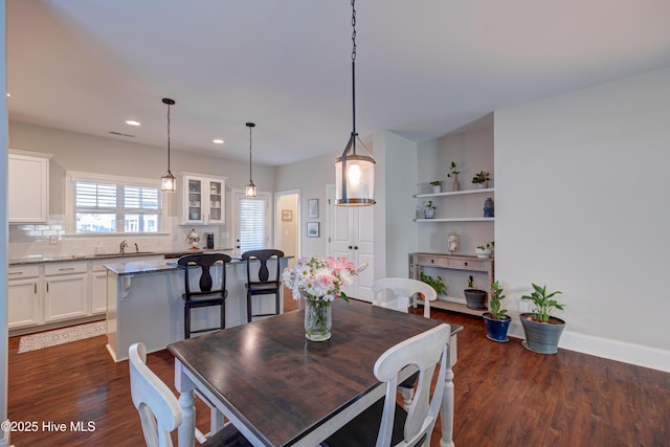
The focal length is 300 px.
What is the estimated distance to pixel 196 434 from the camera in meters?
1.85

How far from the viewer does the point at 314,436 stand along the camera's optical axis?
917 millimetres

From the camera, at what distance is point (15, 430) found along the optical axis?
1.95 meters

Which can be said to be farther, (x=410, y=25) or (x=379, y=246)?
(x=379, y=246)

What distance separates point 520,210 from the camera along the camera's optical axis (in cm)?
352

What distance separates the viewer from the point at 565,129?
323 centimetres

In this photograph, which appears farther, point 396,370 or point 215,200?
point 215,200

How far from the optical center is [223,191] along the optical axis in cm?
579

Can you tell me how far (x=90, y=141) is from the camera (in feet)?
15.0

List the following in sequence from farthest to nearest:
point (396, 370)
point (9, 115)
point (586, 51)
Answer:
point (9, 115) → point (586, 51) → point (396, 370)

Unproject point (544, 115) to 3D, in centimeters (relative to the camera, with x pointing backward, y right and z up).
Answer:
(-335, 235, 121)

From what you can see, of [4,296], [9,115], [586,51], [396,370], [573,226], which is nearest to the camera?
[396,370]

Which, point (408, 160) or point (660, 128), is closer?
point (660, 128)

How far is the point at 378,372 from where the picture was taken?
93 centimetres

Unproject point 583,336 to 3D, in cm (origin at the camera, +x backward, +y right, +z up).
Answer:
(-313, 261, -119)

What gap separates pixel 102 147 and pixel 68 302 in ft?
7.78

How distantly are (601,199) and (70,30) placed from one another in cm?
485

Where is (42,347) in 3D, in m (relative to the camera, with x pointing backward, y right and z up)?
(-3.27, -3.20, -1.35)

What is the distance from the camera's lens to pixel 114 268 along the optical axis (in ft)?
9.86

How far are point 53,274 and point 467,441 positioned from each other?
4.81 meters

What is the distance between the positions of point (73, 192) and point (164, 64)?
3.14 meters

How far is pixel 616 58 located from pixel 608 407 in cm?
281

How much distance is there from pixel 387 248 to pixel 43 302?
450 cm
